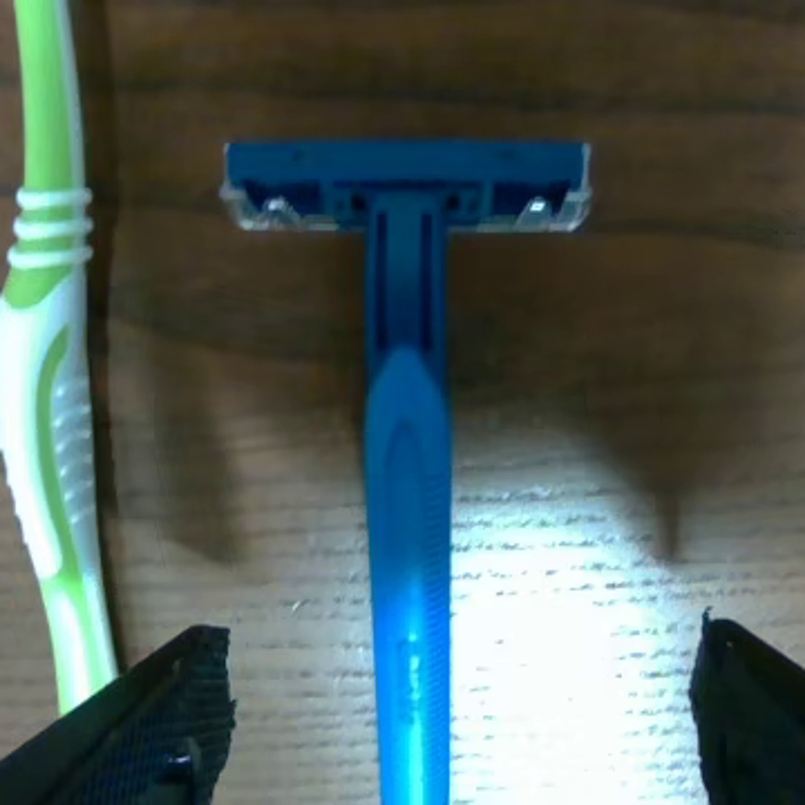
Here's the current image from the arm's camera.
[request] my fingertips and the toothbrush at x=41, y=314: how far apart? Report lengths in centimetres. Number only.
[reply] 6.6
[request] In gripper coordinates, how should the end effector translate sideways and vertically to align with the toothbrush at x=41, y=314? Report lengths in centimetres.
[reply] left by 4.7 / up by 4.4
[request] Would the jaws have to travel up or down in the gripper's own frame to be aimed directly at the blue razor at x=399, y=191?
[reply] up
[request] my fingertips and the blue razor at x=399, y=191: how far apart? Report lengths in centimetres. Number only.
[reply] 5.9
